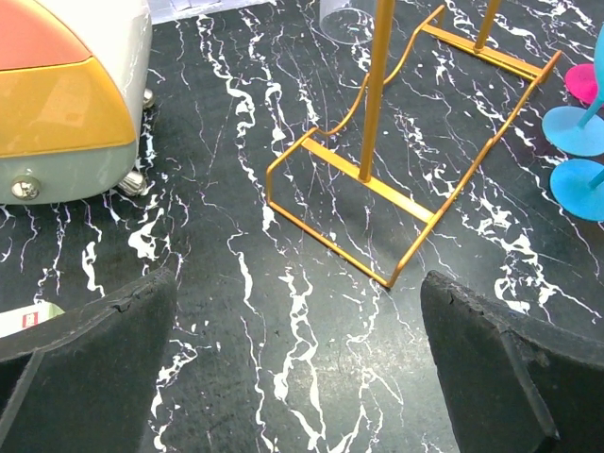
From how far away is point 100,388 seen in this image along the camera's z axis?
0.306 ft

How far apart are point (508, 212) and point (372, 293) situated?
16.7 cm

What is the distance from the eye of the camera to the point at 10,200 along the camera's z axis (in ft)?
1.279

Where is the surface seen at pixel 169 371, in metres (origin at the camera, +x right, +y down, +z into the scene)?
(-0.111, 0.122, 0.340)

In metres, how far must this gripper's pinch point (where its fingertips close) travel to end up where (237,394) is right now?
0.222

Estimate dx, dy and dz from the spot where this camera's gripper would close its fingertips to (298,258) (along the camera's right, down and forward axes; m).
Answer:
(-0.001, 0.011, 0.240)

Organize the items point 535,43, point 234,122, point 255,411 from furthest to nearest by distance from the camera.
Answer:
point 535,43
point 234,122
point 255,411

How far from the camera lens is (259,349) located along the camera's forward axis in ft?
1.141

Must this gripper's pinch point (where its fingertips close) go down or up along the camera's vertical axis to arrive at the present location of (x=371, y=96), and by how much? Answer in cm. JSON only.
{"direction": "up", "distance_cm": 11.2}

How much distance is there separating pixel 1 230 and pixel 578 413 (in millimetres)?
495

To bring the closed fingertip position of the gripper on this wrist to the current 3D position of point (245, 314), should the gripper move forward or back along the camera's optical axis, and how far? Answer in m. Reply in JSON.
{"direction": "forward", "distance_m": 0.214}

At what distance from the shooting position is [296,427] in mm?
317

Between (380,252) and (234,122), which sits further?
(234,122)

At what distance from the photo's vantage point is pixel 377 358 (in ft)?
1.119

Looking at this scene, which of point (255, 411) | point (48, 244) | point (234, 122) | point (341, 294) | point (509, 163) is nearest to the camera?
point (255, 411)

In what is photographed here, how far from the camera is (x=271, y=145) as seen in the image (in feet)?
1.505

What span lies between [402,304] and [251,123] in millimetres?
266

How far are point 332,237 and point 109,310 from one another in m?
0.308

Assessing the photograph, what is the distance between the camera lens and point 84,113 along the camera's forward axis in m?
0.309

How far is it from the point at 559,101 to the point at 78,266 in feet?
1.841

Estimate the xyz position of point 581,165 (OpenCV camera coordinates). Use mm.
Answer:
(299, -65, 431)

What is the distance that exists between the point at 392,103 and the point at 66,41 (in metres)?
0.344

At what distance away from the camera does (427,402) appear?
0.323 meters

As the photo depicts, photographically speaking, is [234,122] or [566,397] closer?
[566,397]

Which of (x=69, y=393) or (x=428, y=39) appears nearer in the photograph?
(x=69, y=393)

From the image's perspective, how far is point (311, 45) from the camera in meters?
0.542

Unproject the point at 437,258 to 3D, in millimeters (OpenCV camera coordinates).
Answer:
(128, 30, 385)
